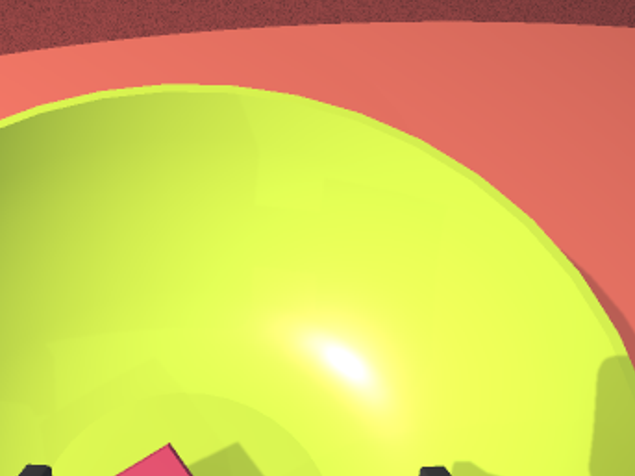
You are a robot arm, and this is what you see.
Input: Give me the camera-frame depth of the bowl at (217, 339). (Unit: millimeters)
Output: About 185 mm.
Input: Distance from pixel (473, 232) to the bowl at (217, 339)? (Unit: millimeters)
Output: About 75 mm.
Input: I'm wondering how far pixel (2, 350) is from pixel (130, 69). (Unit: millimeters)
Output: About 140 mm.
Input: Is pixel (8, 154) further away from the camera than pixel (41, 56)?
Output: Nope.
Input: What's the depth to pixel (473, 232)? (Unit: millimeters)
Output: About 160 mm.
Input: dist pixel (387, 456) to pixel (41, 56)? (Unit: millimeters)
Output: About 212 mm.
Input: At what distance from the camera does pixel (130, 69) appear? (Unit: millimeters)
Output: About 265 mm.
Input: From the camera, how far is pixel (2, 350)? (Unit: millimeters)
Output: About 165 mm.
